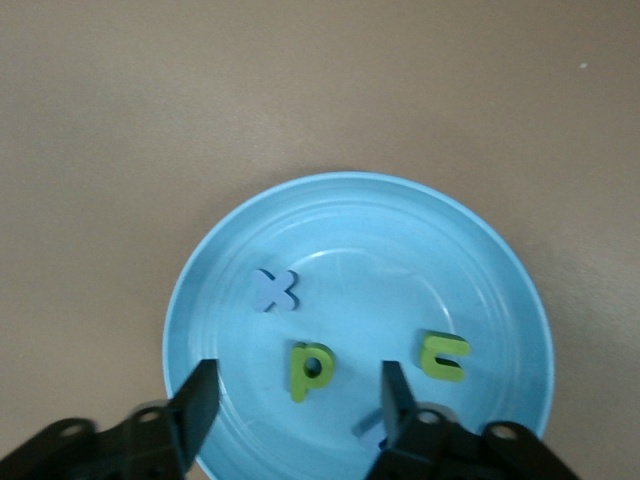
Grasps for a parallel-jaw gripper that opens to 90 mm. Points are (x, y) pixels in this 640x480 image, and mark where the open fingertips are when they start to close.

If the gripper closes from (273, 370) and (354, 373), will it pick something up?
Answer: Yes

